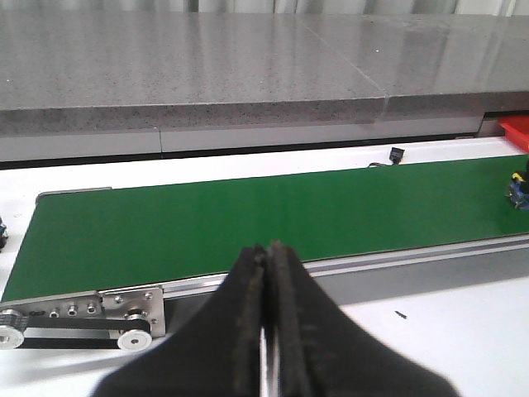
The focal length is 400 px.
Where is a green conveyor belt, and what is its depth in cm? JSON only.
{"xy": [105, 239], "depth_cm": 39.9}
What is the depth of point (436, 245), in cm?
41.6
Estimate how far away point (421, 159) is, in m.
0.699
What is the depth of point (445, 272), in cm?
48.0
